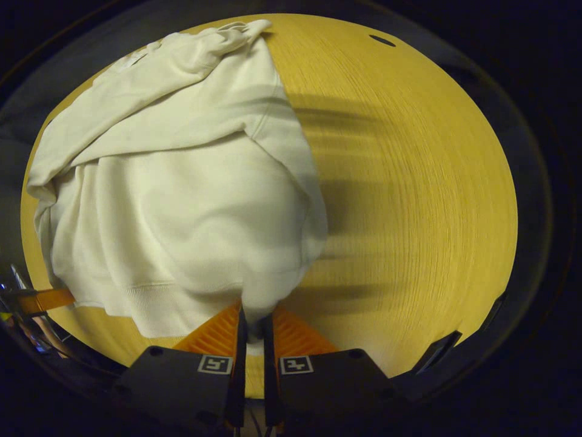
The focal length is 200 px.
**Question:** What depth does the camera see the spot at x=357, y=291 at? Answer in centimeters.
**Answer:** Approximately 15.0 centimeters.

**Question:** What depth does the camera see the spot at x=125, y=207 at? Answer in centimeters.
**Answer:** Approximately 11.7 centimeters.

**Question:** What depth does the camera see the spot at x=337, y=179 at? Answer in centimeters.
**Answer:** Approximately 15.3 centimeters.

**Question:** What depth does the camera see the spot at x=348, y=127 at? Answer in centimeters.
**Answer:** Approximately 15.6 centimeters.

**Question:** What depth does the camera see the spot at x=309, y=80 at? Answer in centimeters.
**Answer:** Approximately 15.7 centimeters.

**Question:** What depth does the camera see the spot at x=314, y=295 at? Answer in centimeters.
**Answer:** Approximately 14.8 centimeters.

